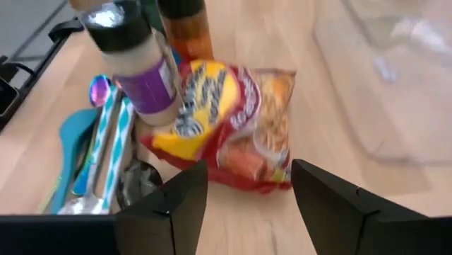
The packet at (229, 124) — how far ahead of the fingertips along the approach axis? Use mm. Roughly is fine. Tell me briefly.

Looks like 59 mm.

The purple-labelled spice jar at (138, 65) — how far ahead of the fingertips along the approach axis? Use mm. Roughly is fine. Tell me briefly.

Looks like 93 mm.

Could you work out how far sideways the hand needs to shift to line up with the packet at (229, 124)? Use mm. Roughly is fine. Tell me briefly.

About 9 mm left, I think.

In the wrist-mounted camera's picture, how far above or below the tool's aim does the purple-labelled spice jar at (138, 65) appear? Use mm. Roughly is fine. Tell me briefly.

39 mm up in the tool frame.

